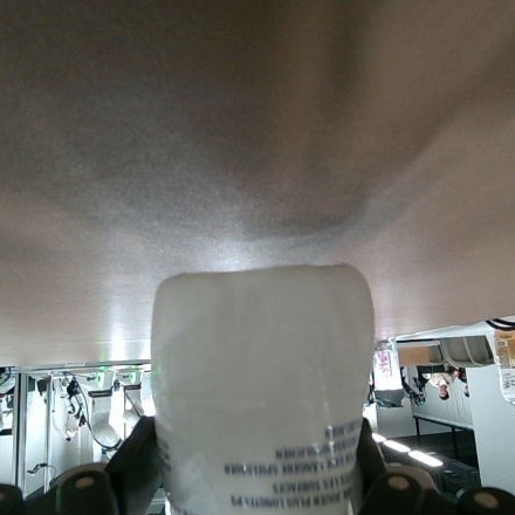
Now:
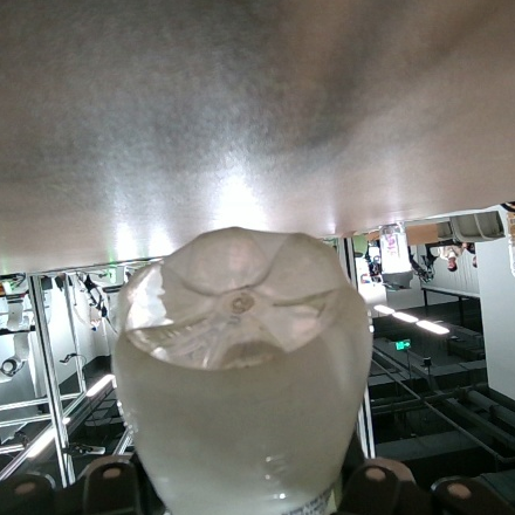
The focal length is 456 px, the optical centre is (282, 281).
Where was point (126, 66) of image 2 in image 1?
[258, 151]
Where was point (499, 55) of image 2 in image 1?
[453, 164]
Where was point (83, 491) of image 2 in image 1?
on the gripper
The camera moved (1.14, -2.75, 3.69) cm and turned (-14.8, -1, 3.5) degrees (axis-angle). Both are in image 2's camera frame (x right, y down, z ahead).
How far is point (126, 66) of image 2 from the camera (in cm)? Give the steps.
Match in image 1: (258, 151)
Lens distortion: small
Corrected for the turn = (258, 151) rotated by (14.8, 1, -3.5) degrees = (251, 12)
Disparity in x = 251 − 126 = 125 px
Pixels from centre = 251 − 282 = -31 px
Depth = (focal length × move right − pixels from centre × move ahead) ÷ disparity = (456 × 1.14 − (-31) × 3.69) ÷ 125 = (519.84 − (-114.39)) ÷ 125 = 634.23 ÷ 125 = 5.1 cm
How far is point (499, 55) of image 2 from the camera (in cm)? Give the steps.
Match in image 1: (453, 164)
Lens distortion: small
Corrected for the turn = (453, 164) rotated by (14.8, 1, -3.5) degrees = (470, 12)
Disparity in y = 12 − 55 = -43 px
Pixels from centre = 12 − 281 = -269 px
Depth = (focal length × move down − pixels from centre × move ahead) ÷ disparity = (456 × (-2.75) − (-269) × 3.69) ÷ (-43) = (-1254 − (-992.61)) ÷ (-43) = -261.39 ÷ (-43) = 6.1 cm
